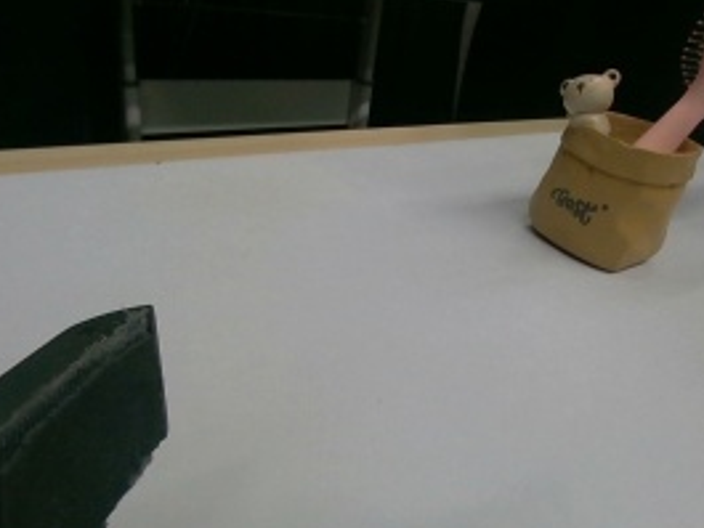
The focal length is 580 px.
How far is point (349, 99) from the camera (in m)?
1.96
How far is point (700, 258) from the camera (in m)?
0.40
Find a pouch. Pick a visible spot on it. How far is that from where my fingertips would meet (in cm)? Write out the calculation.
Where the fingertips would meet: at (442, 327), depth ~ 11.4 cm
Pouch: at (609, 197), depth ~ 32.9 cm
Forward = object depth - fingertip depth = 32.9 - 11.4 = 21.5 cm
Right of the fingertips ~ 11.4 cm
Down from the fingertips ~ -6.0 cm
Total distance = sqrt(forward**2 + right**2 + down**2) = sqrt(21.5**2 + 11.4**2 + (-6.0)**2) = 25.1 cm
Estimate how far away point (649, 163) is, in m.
0.31
